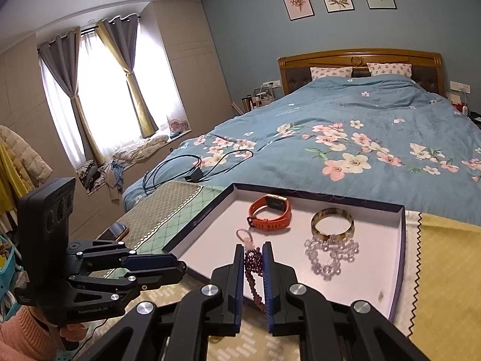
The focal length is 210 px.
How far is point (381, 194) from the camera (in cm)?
40.5
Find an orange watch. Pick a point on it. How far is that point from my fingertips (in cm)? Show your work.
Where the fingertips would meet: pixel (253, 256), depth: about 12.9 cm
Orange watch: pixel (270, 200), depth: about 34.1 cm
Forward = object depth - fingertip depth = 34.1 - 12.9 = 21.2 cm
Right of the fingertips: about 2.9 cm
Down from the fingertips: about -3.4 cm
Total distance = sqrt(forward^2 + right^2 + down^2) = sqrt(21.2^2 + 2.9^2 + (-3.4)^2) = 21.7 cm
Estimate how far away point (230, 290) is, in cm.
7.9
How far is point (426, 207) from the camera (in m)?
0.332
